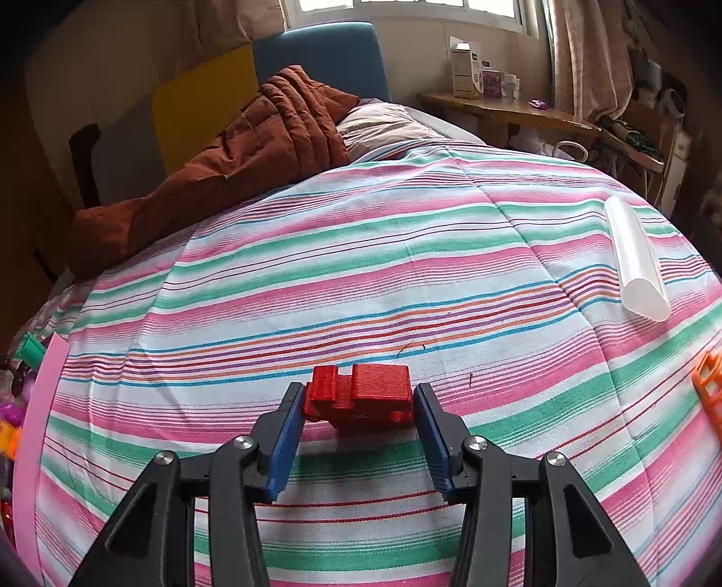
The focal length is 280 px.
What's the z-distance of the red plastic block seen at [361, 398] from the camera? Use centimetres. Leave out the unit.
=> 9.5
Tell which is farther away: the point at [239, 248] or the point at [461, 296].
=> point at [239, 248]
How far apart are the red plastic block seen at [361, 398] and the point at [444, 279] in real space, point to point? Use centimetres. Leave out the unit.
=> 11.1
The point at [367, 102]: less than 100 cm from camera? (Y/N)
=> Y
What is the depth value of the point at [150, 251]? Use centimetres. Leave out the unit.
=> 28.6
